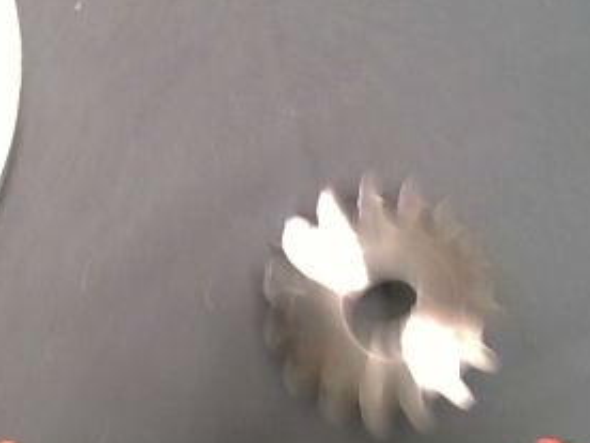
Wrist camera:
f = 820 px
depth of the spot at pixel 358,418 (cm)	19.9
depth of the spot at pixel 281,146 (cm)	19.6
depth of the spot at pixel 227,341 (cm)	19.5
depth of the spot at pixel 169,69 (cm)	19.3
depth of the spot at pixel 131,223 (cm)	19.1
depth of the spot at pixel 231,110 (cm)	19.5
